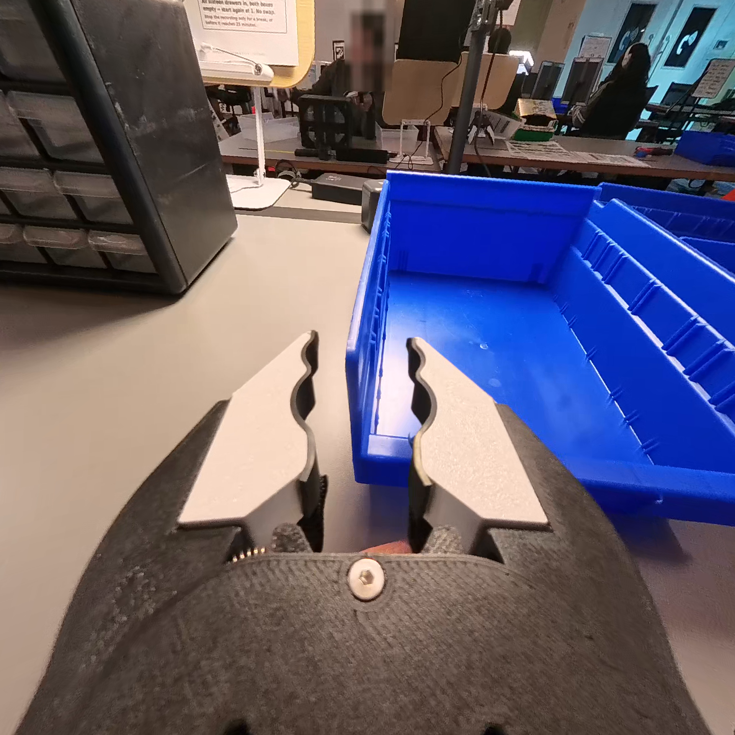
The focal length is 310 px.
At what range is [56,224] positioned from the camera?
10.69 inches

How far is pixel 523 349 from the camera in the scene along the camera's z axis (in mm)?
280

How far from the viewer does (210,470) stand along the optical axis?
72 mm

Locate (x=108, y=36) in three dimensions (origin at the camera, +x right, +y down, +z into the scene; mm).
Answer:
(-173, -221, 206)

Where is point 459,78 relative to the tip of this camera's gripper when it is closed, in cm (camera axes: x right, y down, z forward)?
(41.4, -128.8, 123.6)

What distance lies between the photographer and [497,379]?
0.824 feet

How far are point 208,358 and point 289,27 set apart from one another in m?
0.50

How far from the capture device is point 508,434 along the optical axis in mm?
84

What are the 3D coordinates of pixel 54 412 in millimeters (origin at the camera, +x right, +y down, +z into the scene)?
(-214, 31, 211)

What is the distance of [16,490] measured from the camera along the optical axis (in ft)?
0.57

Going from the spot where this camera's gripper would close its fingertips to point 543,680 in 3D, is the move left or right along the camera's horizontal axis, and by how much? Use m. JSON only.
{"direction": "right", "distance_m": 0.025}

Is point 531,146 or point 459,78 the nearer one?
point 459,78

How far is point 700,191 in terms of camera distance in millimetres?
2213

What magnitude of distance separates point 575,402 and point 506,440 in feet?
0.65

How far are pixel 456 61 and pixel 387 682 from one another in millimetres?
1902

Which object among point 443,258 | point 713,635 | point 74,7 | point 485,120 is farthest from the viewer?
point 485,120

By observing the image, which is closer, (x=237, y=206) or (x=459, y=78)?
(x=237, y=206)

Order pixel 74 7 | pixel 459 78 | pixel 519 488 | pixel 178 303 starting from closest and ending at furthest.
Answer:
pixel 519 488 → pixel 74 7 → pixel 178 303 → pixel 459 78

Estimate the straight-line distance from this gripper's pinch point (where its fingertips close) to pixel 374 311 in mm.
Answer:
30

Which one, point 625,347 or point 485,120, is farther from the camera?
point 485,120

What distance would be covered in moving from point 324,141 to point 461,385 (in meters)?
2.02

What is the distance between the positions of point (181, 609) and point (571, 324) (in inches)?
13.95

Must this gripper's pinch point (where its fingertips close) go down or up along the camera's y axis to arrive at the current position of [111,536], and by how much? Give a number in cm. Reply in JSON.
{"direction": "down", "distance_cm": 4.7}

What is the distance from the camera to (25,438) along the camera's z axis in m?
0.20

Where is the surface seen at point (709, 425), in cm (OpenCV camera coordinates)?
(19.3, 3.3, 17.4)

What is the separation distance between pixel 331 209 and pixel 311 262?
191mm

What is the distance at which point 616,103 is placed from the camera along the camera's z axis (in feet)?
9.09
